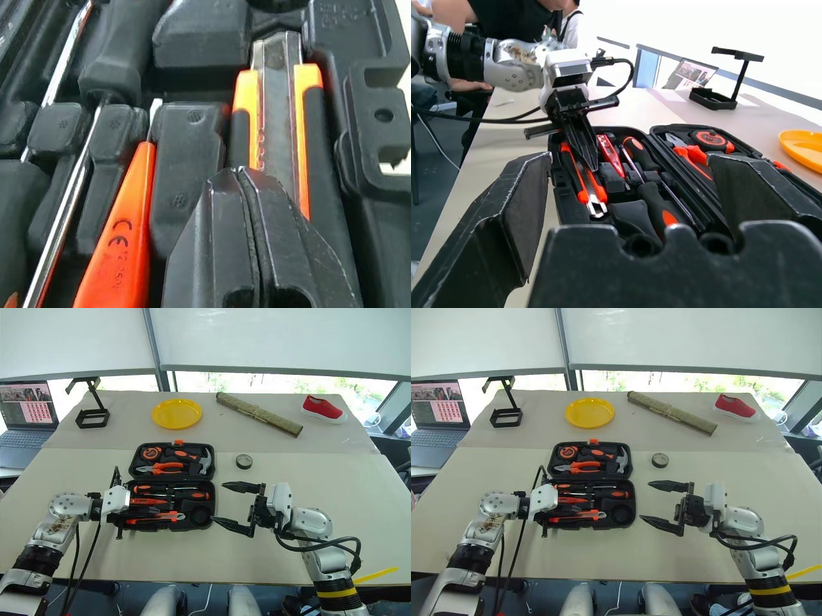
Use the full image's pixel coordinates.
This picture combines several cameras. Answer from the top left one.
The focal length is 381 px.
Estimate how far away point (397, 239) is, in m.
0.089
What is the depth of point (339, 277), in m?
0.064
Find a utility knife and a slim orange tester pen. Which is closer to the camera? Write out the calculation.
Utility knife: pixel (284, 122), depth ≈ 11.6 cm
Slim orange tester pen: pixel (108, 285), depth ≈ 9.6 cm
Depths: 9.6 < 11.6
Closer to the camera: slim orange tester pen
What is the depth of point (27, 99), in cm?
14.4
